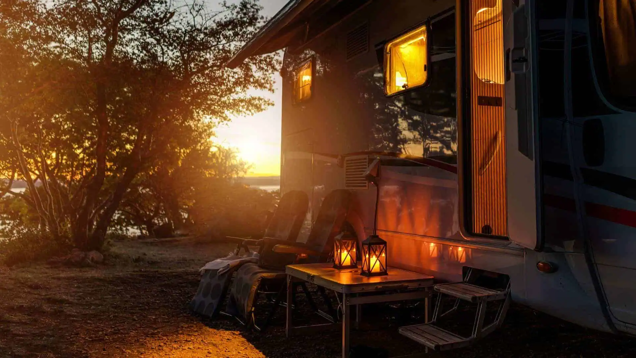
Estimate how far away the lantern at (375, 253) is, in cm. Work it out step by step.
Endpoints: (374, 235), (374, 275)
Real size ≈ 30.0 cm
Size in pixels = 275 - 235 = 40 px
Focal length ≈ 530 px
Depth = focal length * real size / size in pixels = 530 * 30.0 / 40 = 397.5 cm
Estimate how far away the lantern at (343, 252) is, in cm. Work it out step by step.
Endpoints: (346, 231), (345, 268)
Real size ≈ 30.2 cm
Size in pixels = sqrt((346 - 345)^2 + (268 - 231)^2) = 37 px
Depth = focal length * real size / size in pixels = 530 * 30.2 / 37 = 432.6 cm
